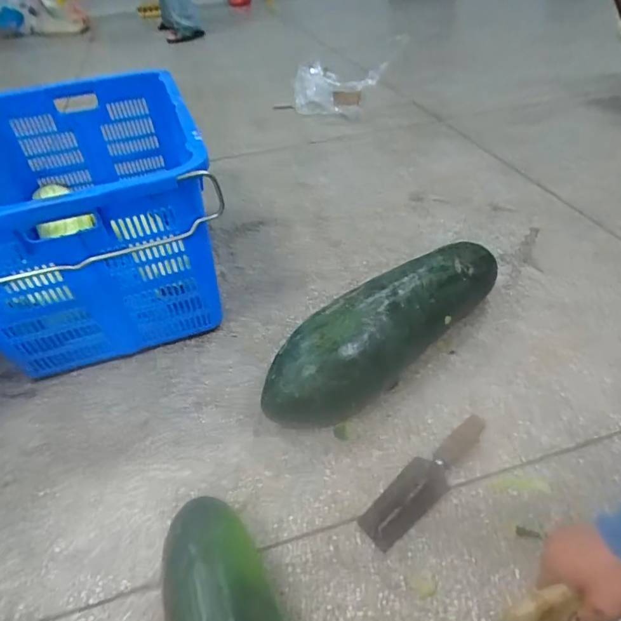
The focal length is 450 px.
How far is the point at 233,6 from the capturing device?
1.857 meters

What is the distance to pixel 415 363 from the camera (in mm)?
831

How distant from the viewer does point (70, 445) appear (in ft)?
2.420

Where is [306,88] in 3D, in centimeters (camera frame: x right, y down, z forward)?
(-1.3, -68.7, 138.9)

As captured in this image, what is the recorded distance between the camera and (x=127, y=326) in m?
0.834

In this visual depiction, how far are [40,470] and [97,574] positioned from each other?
0.209m

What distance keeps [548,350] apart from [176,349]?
2.367ft

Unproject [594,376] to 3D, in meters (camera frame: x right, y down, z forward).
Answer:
(0.507, 0.117, 0.800)

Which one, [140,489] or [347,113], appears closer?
[140,489]

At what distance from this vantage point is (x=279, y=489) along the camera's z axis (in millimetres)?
670

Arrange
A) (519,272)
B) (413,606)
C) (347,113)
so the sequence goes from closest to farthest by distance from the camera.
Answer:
(413,606)
(519,272)
(347,113)

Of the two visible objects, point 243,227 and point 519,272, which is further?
point 243,227

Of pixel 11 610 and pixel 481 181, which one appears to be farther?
pixel 481 181

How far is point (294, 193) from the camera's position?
123.5cm

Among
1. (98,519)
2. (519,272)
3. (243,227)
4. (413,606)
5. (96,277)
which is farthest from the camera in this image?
(243,227)

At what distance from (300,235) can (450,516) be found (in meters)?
0.717

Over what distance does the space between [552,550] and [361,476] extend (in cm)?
28.4

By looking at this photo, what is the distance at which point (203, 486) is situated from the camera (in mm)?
678

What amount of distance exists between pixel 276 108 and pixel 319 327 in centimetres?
114.4

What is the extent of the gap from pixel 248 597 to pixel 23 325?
572 millimetres

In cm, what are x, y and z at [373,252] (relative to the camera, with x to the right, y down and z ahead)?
(14.7, -13.7, 105.4)

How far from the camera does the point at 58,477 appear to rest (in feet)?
2.296

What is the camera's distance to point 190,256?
77.8cm
